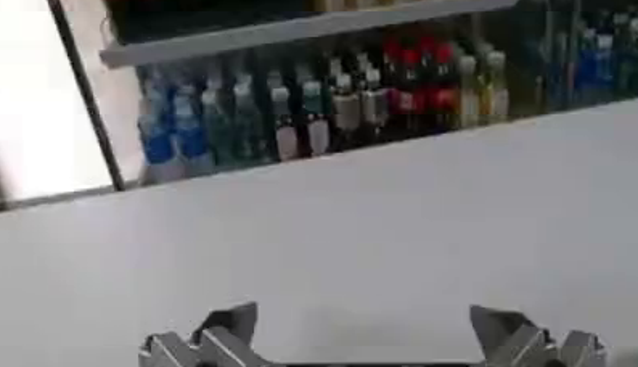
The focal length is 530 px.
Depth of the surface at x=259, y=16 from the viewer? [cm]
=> 110 cm
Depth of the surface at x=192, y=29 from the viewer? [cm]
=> 109 cm
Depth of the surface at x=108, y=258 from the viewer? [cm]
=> 34 cm
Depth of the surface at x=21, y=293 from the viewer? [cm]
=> 32 cm
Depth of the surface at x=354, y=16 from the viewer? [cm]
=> 110 cm
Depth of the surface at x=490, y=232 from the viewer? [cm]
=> 31 cm
